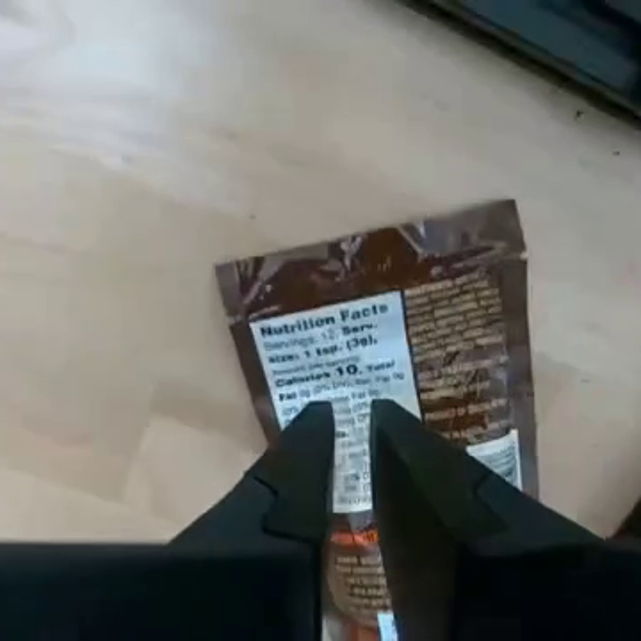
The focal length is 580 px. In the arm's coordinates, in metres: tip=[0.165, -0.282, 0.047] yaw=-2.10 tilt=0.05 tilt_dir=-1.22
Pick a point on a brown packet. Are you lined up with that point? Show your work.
Brown packet: pixel (376, 314)
Spot straight below the gripper: (327, 332)
Offset right in the image ~ 0.014 m
Offset up in the image ~ 0.004 m
Image right, in the arm's axes = (cos(yaw), sin(yaw)) = (cos(-2.10), sin(-2.10)) = (-0.505, -0.863)
Image up, in the arm's axes = (-sin(yaw), cos(yaw)) = (0.863, -0.505)
Move = offset right * image right + offset up * image up = 0.014 * (-0.505, -0.863) + 0.004 * (0.863, -0.505) = (-0.004, -0.014) m
Target = tip + move = (0.165, -0.282) + (-0.004, -0.014) = (0.161, -0.296) m
Distance to move = sqrt((-0.004)**2 + (-0.014)**2) = 0.015 m
Lined up (within 0.02 m)? 0.015 < 0.02, so yes
